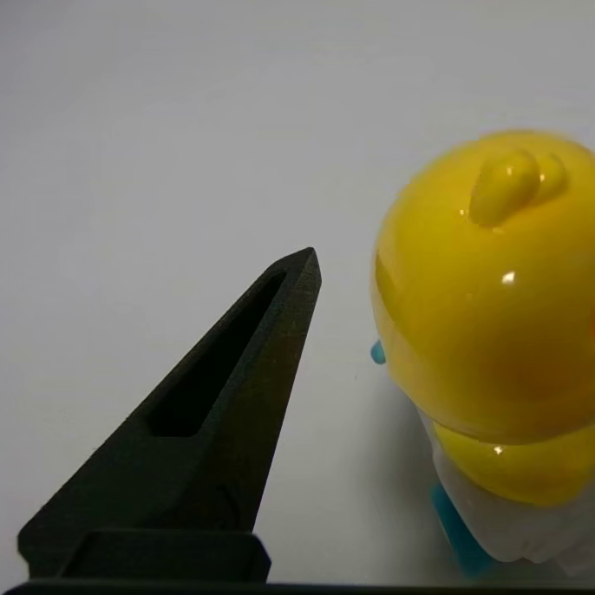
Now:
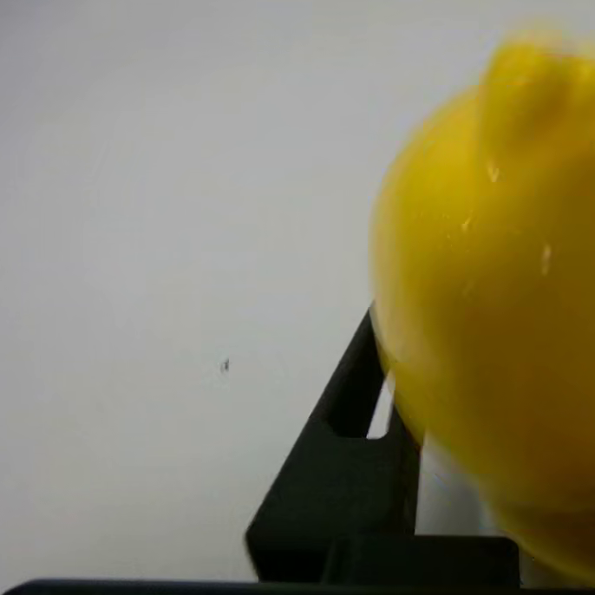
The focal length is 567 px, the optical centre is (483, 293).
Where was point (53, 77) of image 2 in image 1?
[43, 82]
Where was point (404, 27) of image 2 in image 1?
[372, 36]
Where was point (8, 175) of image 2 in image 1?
[7, 172]
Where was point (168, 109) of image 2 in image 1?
[156, 111]
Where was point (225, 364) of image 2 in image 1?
hidden
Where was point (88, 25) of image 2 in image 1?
[74, 34]
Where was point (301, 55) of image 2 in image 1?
[278, 62]
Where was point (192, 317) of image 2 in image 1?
[190, 293]
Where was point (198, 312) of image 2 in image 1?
[196, 288]
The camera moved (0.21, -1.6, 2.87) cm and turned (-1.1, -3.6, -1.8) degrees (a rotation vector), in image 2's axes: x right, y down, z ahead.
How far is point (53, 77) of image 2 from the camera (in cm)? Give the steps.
In image 1: (43, 82)
Lens distortion: small
Without the rotation = (43, 82) rotated by (1.1, 3.6, 1.8) degrees = (101, 67)
Disparity in x = 101 - 53 = 48 px
Pixels from centre = 101 - 483 = -382 px
Depth = (focal length * move right - pixels from centre * move ahead) / disparity = (567 * 0.21 - (-382) * 2.87) / 48 = (119.07 - (-1096.34)) / 48 = 1215.41 / 48 = 25.3 cm
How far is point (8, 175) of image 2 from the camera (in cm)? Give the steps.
In image 1: (7, 172)
Lens distortion: too large to triangulate
Estimated depth: about 22.2 cm
